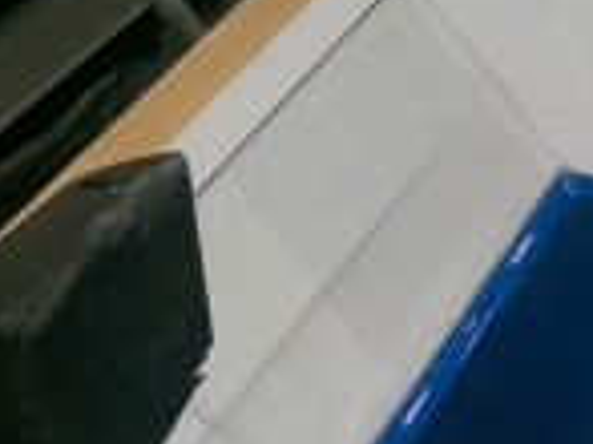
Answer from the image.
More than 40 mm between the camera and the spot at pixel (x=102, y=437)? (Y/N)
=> Y
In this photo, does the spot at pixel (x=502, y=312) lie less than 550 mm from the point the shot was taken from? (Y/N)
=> Y
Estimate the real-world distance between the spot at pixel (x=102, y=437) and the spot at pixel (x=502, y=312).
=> 189 mm
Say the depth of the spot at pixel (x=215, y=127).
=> 449 mm
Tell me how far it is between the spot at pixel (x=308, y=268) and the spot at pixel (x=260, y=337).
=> 33 mm
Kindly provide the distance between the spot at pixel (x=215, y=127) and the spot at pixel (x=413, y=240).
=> 160 mm
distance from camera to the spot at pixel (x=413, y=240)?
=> 321 mm
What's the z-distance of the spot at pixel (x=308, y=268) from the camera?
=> 337 mm
